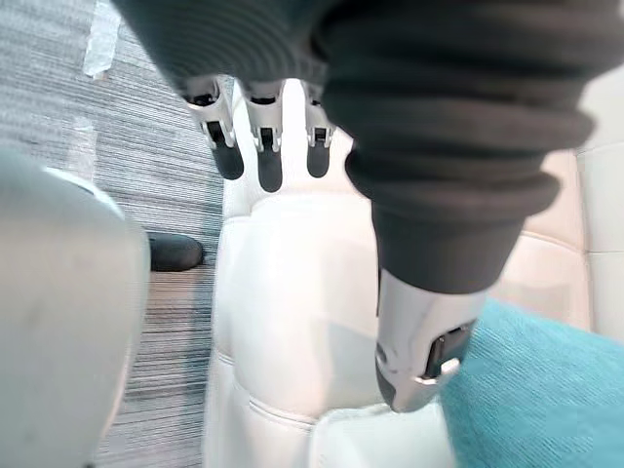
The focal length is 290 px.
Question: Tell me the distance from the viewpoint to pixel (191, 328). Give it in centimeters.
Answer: 55.7 cm

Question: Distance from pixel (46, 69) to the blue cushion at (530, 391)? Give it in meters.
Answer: 0.778 m

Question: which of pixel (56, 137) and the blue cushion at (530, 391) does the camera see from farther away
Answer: pixel (56, 137)

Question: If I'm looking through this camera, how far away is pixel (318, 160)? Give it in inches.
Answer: 6.9 in

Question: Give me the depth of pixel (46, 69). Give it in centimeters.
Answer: 51.0 cm

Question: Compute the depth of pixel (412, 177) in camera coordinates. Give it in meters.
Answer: 0.048 m

